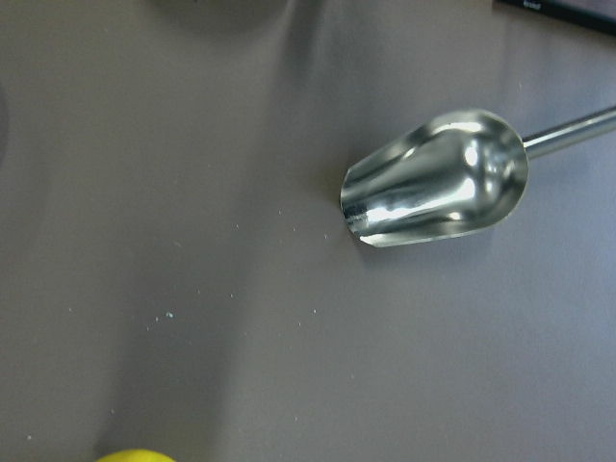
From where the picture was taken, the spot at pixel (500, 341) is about 38.0 centimetres away.
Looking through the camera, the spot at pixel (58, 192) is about 36.6 centimetres away.
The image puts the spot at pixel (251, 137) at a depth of 38.2 centimetres.
